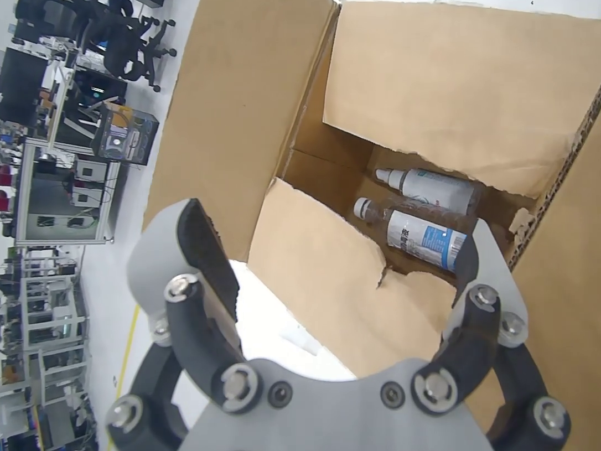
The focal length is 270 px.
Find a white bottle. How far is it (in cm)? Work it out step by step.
Position in the image: (439, 191)
Opposite edges: (420, 200), (429, 171)
Size in pixels = √((429 - 420)² + (200 - 171)²) = 30 px
True size ≈ 3.8 cm
Depth = focal length × true size / size in pixels = 270 × 3.8 / 30 = 34.2 cm
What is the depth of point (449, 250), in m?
0.275
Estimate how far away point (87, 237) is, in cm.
290.3
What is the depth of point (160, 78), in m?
2.505
